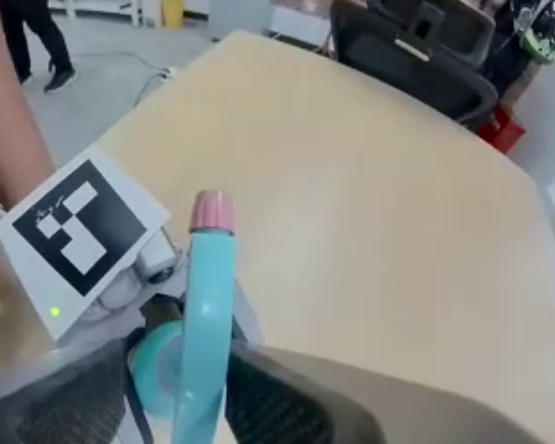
Give me the depth of the surface at <317, 115>.
1) 29 cm
2) 53 cm
2
Compare the depth of the surface at <308, 114> and the surface at <360, 360>; which is closer to the camera?
1) the surface at <308, 114>
2) the surface at <360, 360>
2
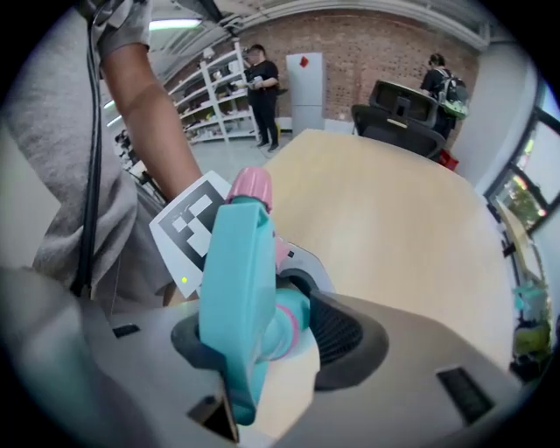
Give me the depth of the surface at <312, 113>.
1) 158 cm
2) 83 cm
1
Compare the depth of the surface at <370, 269> and the surface at <212, 145>; which is closer to the camera?
1) the surface at <370, 269>
2) the surface at <212, 145>
1
